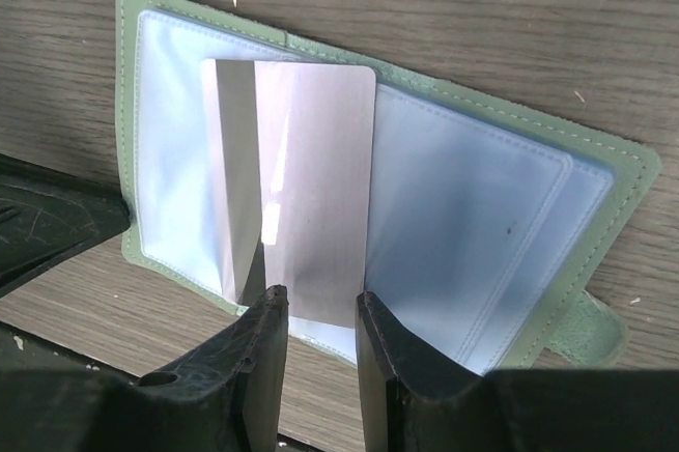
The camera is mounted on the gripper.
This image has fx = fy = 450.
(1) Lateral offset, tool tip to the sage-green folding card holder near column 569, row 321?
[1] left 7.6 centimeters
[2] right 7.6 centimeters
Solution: 2
